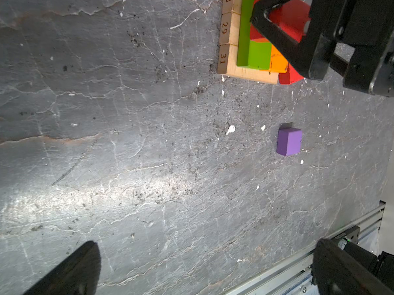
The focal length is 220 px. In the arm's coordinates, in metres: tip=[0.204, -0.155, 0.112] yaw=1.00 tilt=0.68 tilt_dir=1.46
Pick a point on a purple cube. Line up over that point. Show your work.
Purple cube: at (289, 142)
Where the gripper would land: (128, 176)
Error right in the picture ~ 0.194 m
Error up in the picture ~ 0.001 m
Picture right, in the arm's axes = (cos(yaw), sin(yaw)) = (cos(1.00), sin(1.00)) = (0.540, 0.841)
Picture up, in the arm's axes = (-sin(yaw), cos(yaw)) = (-0.841, 0.540)
Move = error right * picture right + error up * picture up = 0.194 * (0.540, 0.841) + 0.001 * (-0.841, 0.540) = (0.104, 0.164) m
Target = tip + move = (0.204, -0.155) + (0.104, 0.164) = (0.308, 0.009) m
Length of the move = sqrt(0.104**2 + 0.164**2) = 0.194 m
Already lined up (within 0.02 m)? 0.194 >= 0.02, so no
